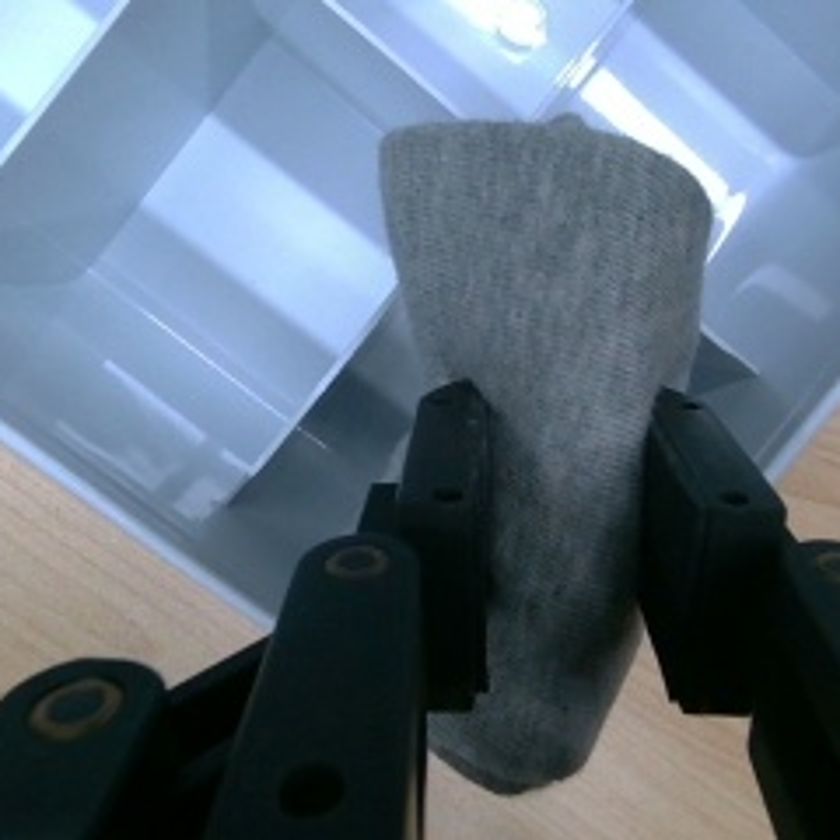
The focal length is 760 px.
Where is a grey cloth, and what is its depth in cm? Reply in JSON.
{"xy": [547, 218], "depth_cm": 8.5}
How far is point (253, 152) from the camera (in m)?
0.176
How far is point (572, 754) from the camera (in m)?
0.092
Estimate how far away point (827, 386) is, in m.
0.116
